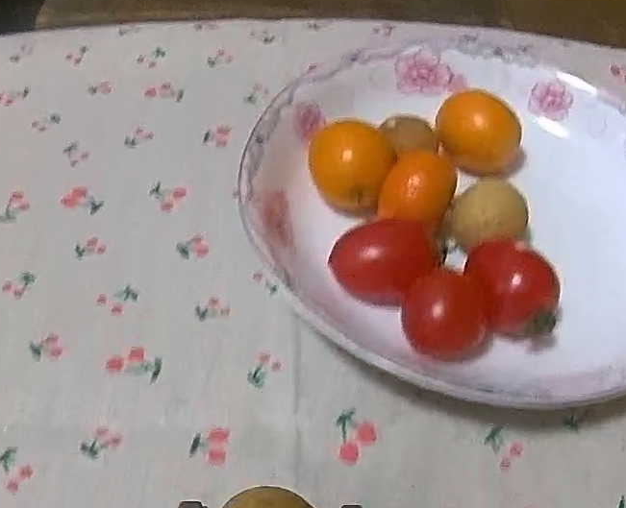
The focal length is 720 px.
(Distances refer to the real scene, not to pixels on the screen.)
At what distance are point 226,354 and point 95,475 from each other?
6.2cm

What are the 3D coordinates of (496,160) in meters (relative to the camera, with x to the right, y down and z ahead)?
(0.075, -0.040, 0.289)

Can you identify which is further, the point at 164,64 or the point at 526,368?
the point at 164,64

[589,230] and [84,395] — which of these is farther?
[589,230]

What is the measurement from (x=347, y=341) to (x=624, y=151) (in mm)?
168

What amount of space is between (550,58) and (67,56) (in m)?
0.254

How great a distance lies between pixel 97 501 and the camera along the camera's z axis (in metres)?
0.206

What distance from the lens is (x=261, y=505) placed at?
0.141 meters

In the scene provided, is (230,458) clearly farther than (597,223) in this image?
No

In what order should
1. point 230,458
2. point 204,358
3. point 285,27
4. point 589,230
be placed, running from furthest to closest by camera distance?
point 285,27
point 589,230
point 204,358
point 230,458

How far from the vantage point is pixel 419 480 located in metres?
0.218

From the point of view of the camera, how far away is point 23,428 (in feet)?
0.721

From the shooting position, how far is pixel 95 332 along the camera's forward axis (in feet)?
0.812

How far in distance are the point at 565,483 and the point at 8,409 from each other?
190mm

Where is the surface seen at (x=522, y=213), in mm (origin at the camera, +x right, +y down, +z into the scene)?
(78, -16, 261)

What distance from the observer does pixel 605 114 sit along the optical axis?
0.301 metres

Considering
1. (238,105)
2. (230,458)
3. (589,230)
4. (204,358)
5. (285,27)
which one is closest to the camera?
(230,458)

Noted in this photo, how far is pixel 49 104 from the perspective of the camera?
13.22 inches

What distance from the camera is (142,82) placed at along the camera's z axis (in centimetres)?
34.6

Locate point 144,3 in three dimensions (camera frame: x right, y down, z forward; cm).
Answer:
(-9.5, -14.8, 39.2)

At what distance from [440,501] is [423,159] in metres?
0.122

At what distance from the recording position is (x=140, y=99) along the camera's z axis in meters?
0.338

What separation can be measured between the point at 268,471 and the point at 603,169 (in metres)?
0.196
